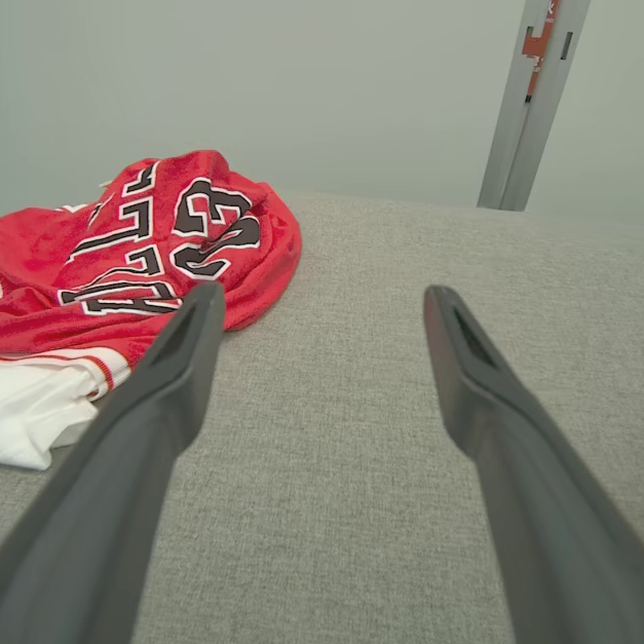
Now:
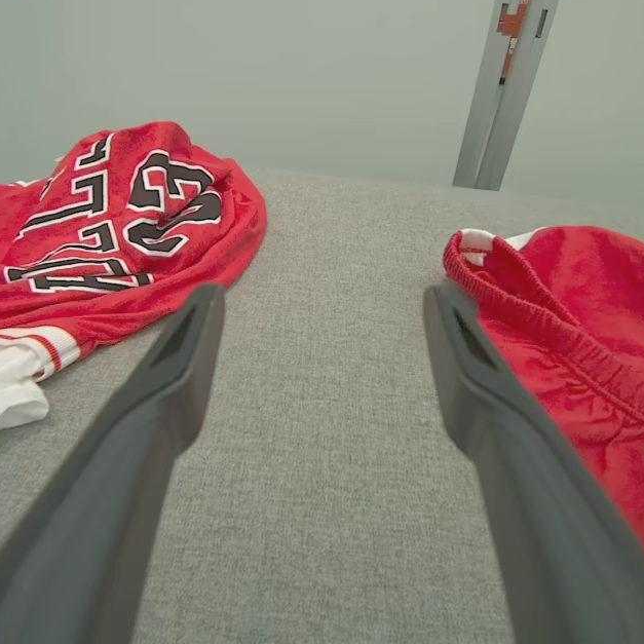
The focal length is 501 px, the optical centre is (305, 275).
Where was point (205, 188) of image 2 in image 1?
[244, 213]
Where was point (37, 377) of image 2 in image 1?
[91, 396]
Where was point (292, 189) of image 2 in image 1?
[324, 211]
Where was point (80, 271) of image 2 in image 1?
[129, 294]
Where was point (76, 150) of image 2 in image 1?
[122, 177]
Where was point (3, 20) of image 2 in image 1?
[42, 46]
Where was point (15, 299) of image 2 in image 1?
[69, 321]
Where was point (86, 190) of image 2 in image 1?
[133, 216]
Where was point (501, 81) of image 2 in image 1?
[527, 99]
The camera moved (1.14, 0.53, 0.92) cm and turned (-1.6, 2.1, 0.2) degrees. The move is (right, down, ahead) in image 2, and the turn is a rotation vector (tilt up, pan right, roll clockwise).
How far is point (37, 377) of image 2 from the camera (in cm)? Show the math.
Same point in image 1: (91, 396)
Lens distortion: small
With the camera's turn undone = (91, 396) rotated by (1.6, -2.1, -0.2) degrees = (71, 384)
Disparity in x = 71 - 37 = 34 px
Pixels from centre = 71 - 305 = -234 px
Depth = (focal length × move right - pixels from centre × move ahead) / disparity = (501 × 1.14 - (-234) × 0.92) / 34 = (571.14 - (-215.28)) / 34 = 786.42 / 34 = 23.1 cm
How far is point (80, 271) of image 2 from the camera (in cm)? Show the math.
Same point in image 1: (129, 294)
Lens distortion: small
With the camera's turn undone = (129, 294) rotated by (1.6, -2.1, -0.2) degrees = (108, 281)
Disparity in x = 108 - 80 = 28 px
Pixels from centre = 108 - 305 = -197 px
Depth = (focal length × move right - pixels from centre × move ahead) / disparity = (501 × 1.14 - (-197) × 0.92) / 28 = (571.14 - (-181.24)) / 28 = 752.38 / 28 = 26.9 cm
